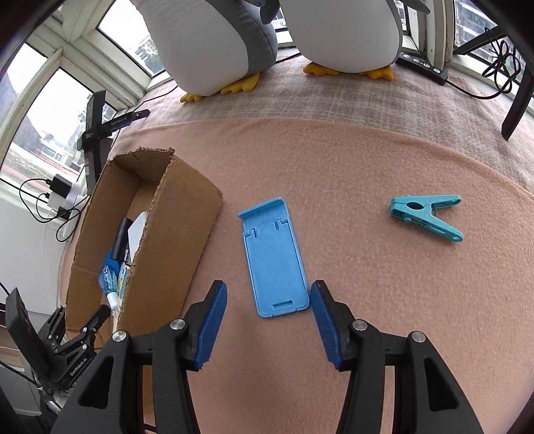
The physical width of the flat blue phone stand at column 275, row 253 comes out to 4 centimetres.
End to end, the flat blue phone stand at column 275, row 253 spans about 8 centimetres.
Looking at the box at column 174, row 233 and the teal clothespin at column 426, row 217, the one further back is the box.
